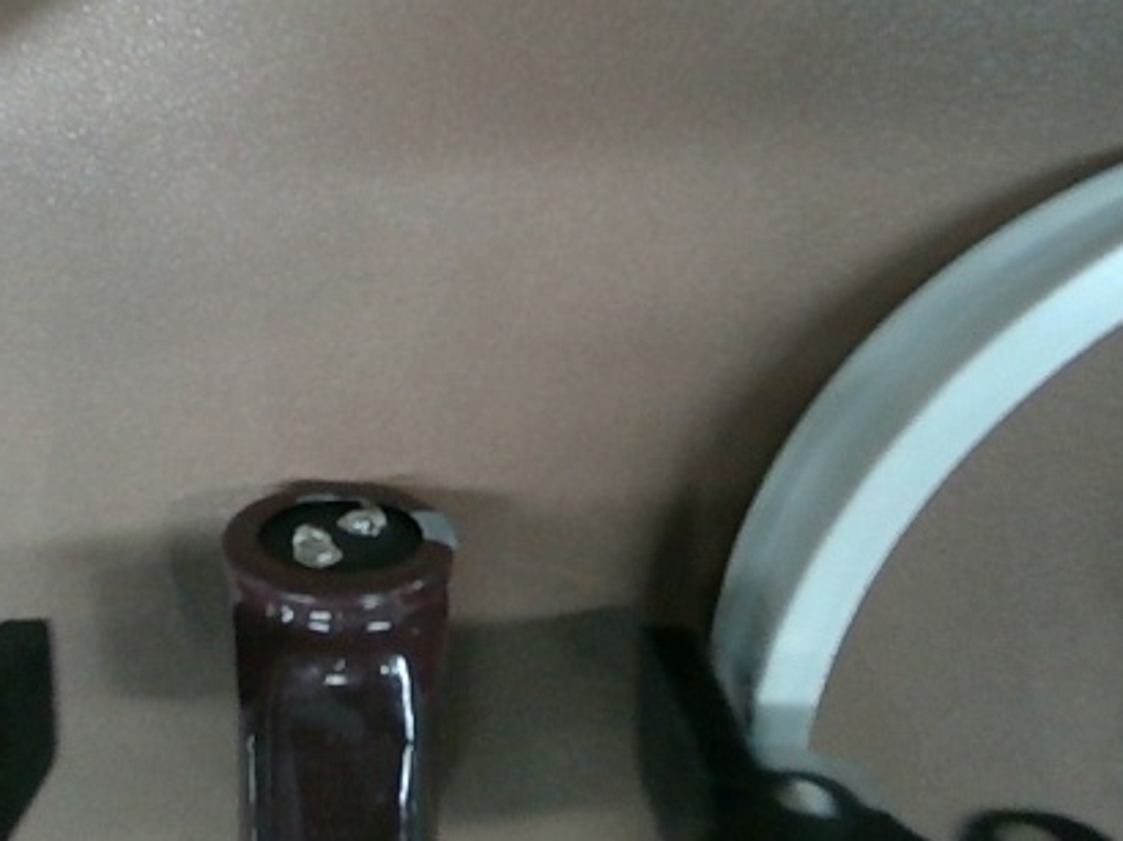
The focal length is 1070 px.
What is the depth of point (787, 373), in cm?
14.0
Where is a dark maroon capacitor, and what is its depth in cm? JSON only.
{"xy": [338, 716], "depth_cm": 12.8}
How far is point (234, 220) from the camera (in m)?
0.14
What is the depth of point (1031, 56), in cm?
12.7
